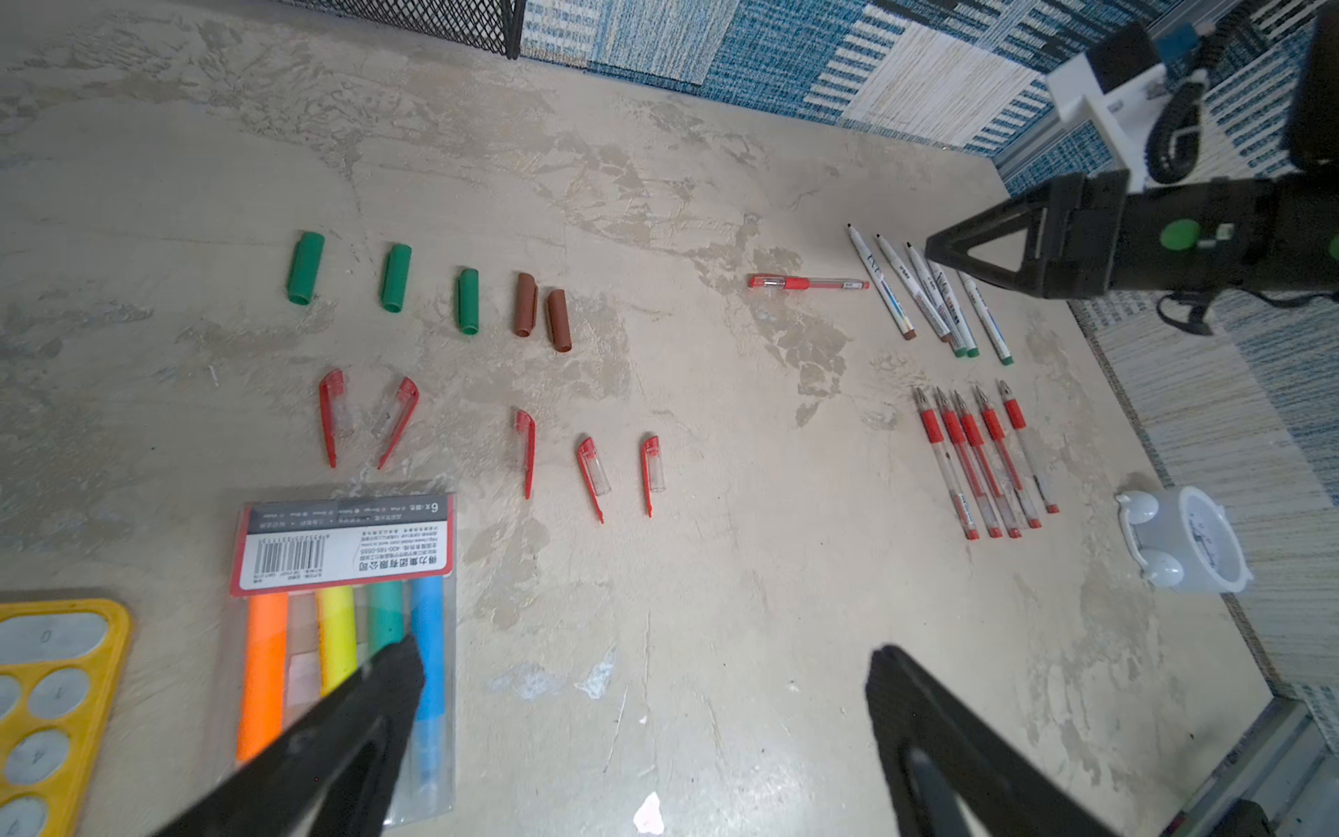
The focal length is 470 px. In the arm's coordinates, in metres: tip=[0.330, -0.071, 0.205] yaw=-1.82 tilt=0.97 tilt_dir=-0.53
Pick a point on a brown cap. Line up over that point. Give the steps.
Brown cap: at (527, 294)
Spot straight below the gripper: (521, 655)
Offset right in the image ≈ -0.021 m
Offset up in the image ≈ 0.208 m
Image right, in the arm's axes = (cos(yaw), sin(yaw)) = (cos(-1.82), sin(-1.82)) = (-0.247, -0.969)
Image up, in the arm's axes = (-sin(yaw), cos(yaw)) = (0.969, -0.247)
Move = offset right × image right + offset up × image up = -0.021 × (-0.247, -0.969) + 0.208 × (0.969, -0.247) = (0.207, -0.031) m
Target = tip + move = (0.330, -0.071) + (0.207, -0.031) = (0.537, -0.102) m
Distance to move = √(0.207² + (-0.031)²) = 0.209 m
Already lined up (within 0.02 m)? 0.209 ≥ 0.02, so no
